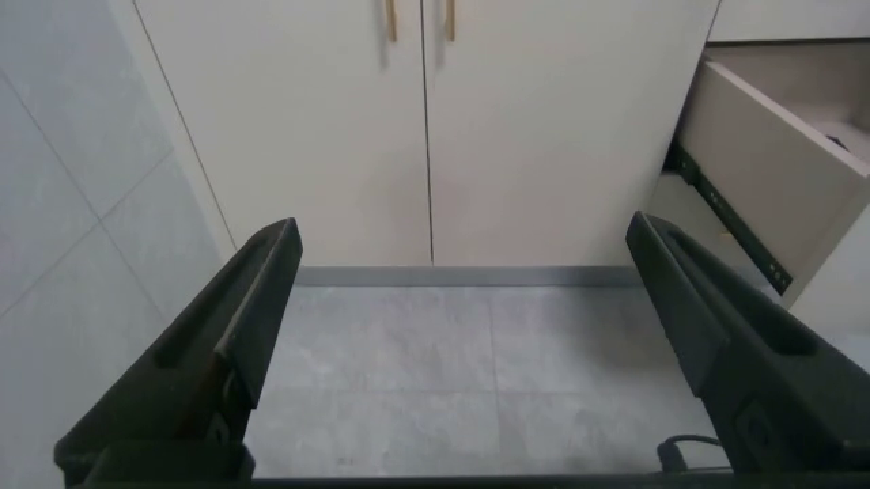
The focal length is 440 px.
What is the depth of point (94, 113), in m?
0.589
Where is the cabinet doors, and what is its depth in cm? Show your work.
Pixel: (418, 122)
Opposite edges: (188, 133), (424, 133)
Size in pixels = 424 - 188 = 236 px
Physical size ≈ 40.5 cm
Depth = focal length · physical size / size in pixels = 440 · 40.5 / 236 = 75.5 cm
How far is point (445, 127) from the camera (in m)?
0.750
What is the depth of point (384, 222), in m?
0.887
